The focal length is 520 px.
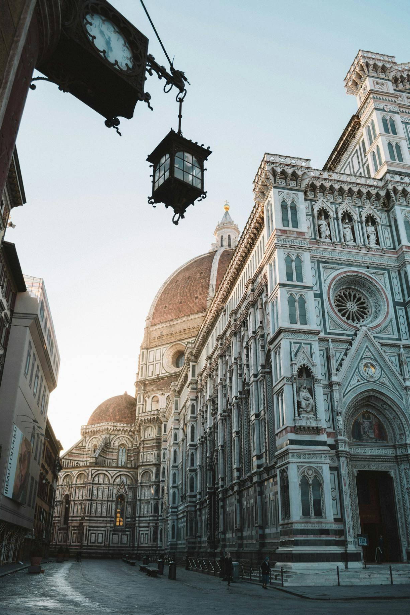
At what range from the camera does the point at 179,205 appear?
8.15 meters

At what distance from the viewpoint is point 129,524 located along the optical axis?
7562 centimetres

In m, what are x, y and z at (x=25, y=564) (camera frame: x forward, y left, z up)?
(40.49, 14.09, -20.11)

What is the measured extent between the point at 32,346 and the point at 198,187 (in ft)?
114

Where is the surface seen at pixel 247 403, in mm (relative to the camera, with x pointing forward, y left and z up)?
(35639, -2894, -6559)

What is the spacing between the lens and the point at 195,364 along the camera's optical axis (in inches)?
2318

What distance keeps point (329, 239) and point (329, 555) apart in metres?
17.8

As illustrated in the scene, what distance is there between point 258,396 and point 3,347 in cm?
1724

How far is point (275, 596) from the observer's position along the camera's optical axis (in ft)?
61.0

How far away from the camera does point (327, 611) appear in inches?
551

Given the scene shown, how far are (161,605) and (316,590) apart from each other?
871 cm

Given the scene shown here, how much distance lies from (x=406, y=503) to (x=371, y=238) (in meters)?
15.8

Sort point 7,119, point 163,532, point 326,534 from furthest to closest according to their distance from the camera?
point 163,532
point 326,534
point 7,119

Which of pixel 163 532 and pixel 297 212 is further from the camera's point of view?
pixel 163 532

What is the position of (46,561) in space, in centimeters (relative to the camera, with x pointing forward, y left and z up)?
(5244, 1609, -2570)

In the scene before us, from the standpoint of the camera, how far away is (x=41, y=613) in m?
11.5

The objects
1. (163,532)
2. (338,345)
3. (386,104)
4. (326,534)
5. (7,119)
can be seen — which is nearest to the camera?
(7,119)

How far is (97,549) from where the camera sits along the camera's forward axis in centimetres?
7302

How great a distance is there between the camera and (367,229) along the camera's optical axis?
109 ft

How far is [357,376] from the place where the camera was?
2859 centimetres

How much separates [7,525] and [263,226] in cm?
2710

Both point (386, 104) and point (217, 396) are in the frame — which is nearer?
point (386, 104)

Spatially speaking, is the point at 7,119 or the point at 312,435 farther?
the point at 312,435
